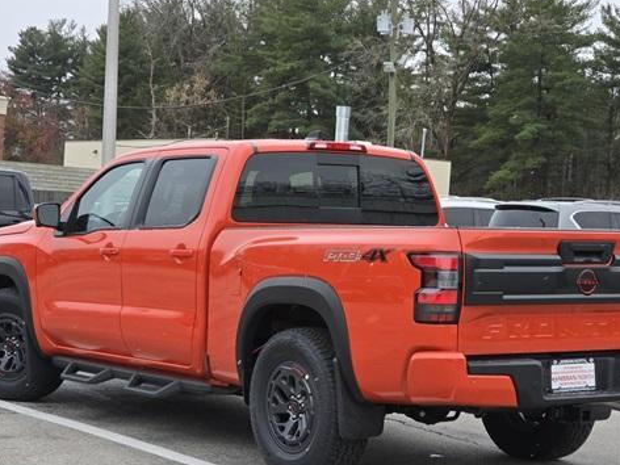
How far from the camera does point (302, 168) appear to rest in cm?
744

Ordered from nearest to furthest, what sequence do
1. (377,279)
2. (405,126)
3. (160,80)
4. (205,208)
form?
1. (377,279)
2. (205,208)
3. (405,126)
4. (160,80)

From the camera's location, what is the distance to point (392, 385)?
5.74m

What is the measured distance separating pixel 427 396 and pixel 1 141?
56.2 m

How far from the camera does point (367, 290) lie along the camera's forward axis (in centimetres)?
582

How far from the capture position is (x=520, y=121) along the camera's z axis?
57211mm

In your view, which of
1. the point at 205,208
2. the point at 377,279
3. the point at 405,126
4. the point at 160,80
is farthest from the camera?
the point at 160,80

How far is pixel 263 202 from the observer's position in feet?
23.7

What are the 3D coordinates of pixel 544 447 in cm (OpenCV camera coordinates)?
(146, 134, 716)

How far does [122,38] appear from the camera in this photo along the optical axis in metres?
69.7

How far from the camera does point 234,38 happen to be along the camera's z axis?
71.1 m

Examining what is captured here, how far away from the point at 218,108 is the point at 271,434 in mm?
63700

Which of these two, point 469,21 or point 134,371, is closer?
point 134,371

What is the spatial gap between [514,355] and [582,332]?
448 millimetres

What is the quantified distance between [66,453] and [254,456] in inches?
44.1

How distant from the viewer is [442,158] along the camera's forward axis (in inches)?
2488

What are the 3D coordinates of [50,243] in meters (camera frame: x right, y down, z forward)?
(-1.87, 0.08, 8.33)

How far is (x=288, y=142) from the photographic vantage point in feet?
24.5

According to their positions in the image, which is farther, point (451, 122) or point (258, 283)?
point (451, 122)

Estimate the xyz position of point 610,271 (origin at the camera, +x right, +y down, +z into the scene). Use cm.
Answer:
(158, 20, 607)

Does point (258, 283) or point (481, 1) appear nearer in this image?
point (258, 283)

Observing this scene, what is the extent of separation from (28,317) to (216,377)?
216 centimetres

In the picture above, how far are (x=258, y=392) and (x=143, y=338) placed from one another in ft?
3.88
